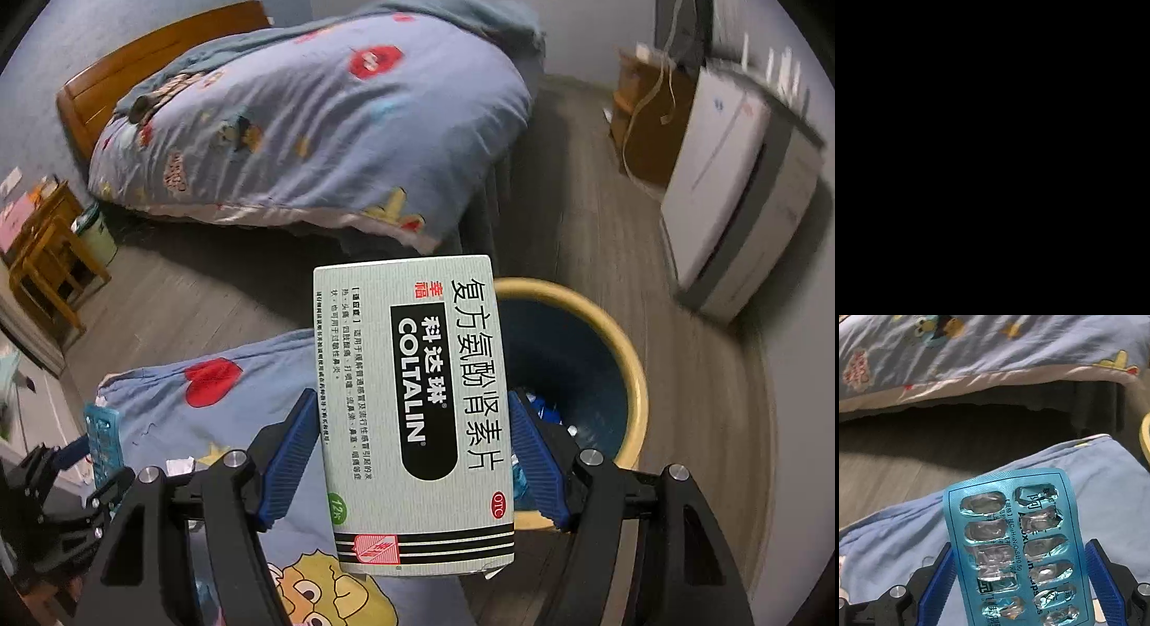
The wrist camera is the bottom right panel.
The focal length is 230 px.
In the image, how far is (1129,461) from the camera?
30.5 cm

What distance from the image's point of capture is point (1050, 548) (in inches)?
4.18

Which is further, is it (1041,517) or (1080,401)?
(1080,401)

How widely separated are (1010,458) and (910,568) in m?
0.47

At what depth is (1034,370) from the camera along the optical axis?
41.4cm

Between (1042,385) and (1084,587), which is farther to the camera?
(1042,385)

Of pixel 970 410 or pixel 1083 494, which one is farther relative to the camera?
pixel 970 410

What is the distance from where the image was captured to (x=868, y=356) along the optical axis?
57.6 cm

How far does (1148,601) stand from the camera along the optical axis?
0.05 meters

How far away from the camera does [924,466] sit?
27.52 inches

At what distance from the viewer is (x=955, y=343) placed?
0.49 metres

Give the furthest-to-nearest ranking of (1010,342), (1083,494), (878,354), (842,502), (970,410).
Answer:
(970,410) > (842,502) > (878,354) > (1010,342) > (1083,494)

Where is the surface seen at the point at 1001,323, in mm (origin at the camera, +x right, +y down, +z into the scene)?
(4, -328, 433)

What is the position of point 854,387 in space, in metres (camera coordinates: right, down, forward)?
(-0.489, -0.290, 0.643)

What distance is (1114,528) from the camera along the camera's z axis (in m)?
0.24

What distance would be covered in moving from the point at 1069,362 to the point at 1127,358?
0.10 m

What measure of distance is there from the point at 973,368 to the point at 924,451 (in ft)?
1.17

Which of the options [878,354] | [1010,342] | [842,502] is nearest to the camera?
[1010,342]

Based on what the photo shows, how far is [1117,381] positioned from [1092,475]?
18.4 centimetres

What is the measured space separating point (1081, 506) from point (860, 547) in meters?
0.30

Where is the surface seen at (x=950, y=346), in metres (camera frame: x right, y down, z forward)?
(-0.118, -0.306, 0.498)

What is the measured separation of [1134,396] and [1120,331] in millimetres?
716

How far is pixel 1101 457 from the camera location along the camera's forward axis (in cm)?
31.6
